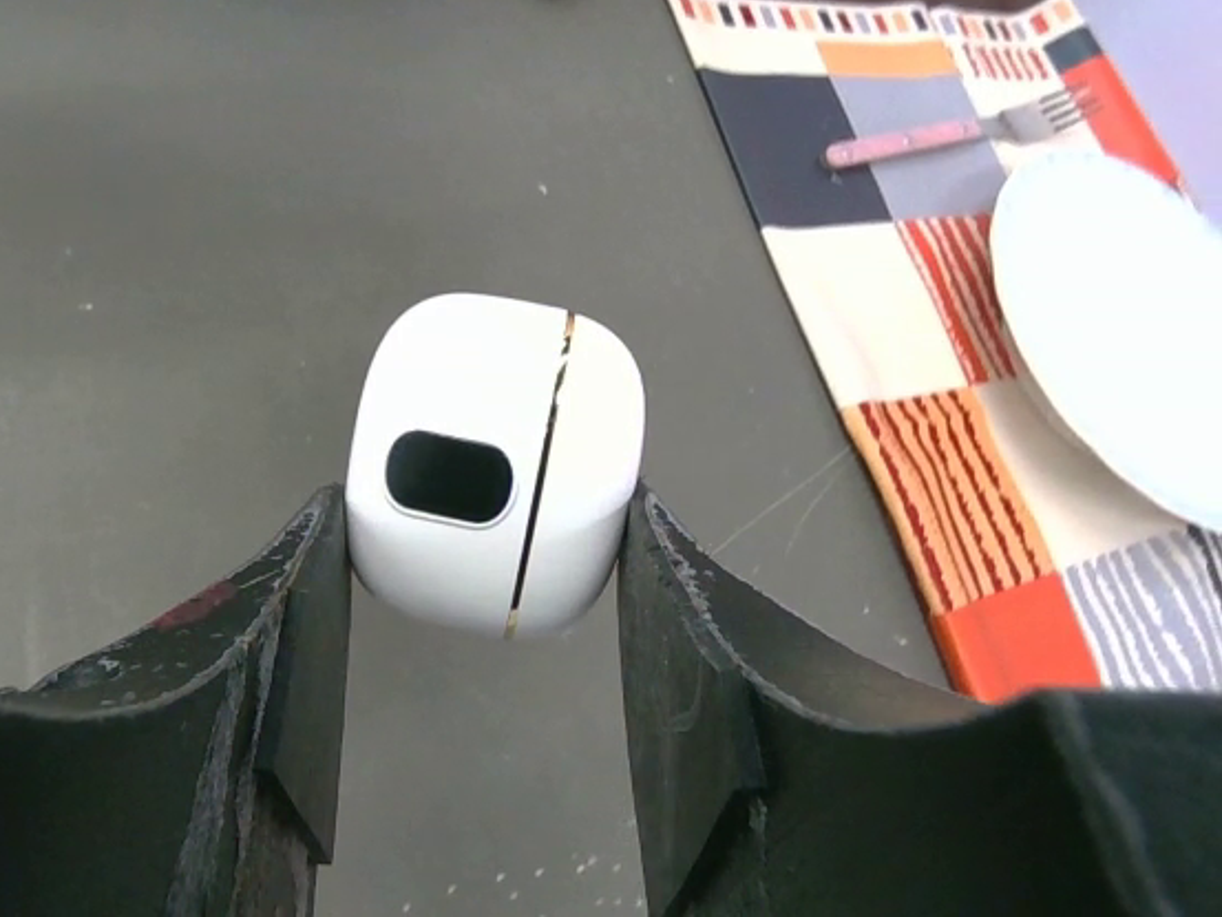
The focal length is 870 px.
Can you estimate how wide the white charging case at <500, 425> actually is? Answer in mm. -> 42 mm
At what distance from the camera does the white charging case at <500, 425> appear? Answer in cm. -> 12.6 cm
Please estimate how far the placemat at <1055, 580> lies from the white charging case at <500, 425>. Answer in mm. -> 361 mm
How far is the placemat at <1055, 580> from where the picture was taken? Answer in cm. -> 38.2 cm
